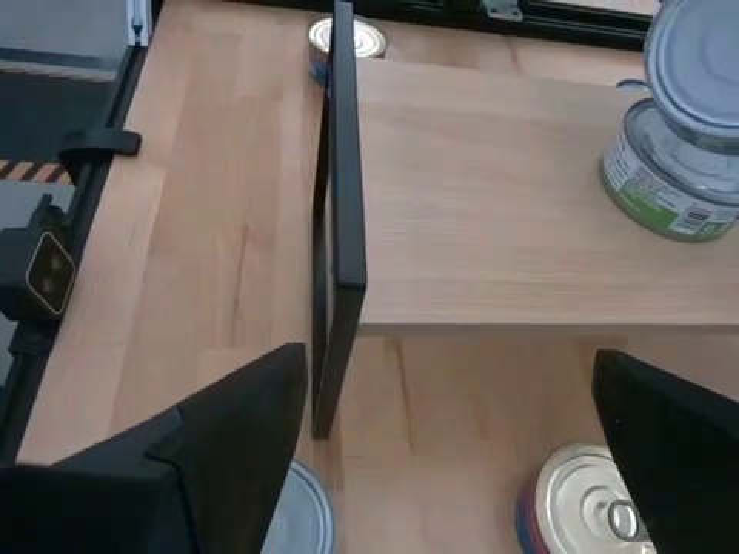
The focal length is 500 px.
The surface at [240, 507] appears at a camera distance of 8 centimeters.
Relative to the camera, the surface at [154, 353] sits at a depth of 35 centimeters.
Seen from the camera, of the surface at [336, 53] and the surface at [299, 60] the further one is the surface at [299, 60].
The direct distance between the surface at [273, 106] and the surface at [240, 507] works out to 49 centimeters.
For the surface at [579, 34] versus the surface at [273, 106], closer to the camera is the surface at [273, 106].
